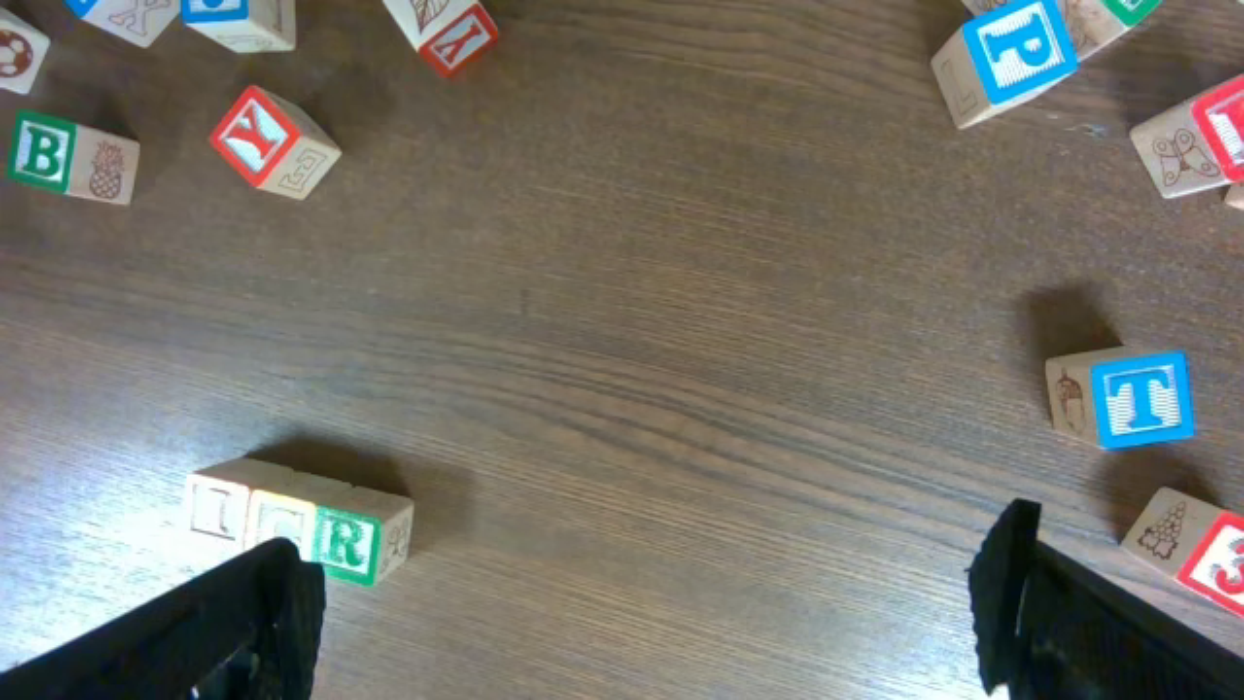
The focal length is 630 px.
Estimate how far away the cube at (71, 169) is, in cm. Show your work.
Physical size ≈ 2.9 cm
Opposite edges: (65, 193), (82, 127)
Apparent size = √((82 − 65)² + (193 − 127)²) = 68 px
Depth = focal length × physical size ÷ apparent size = 630 × 2.9 ÷ 68 = 26.9 cm
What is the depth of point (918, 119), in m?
0.247
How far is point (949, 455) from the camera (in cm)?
25.4
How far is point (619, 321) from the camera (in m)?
0.268
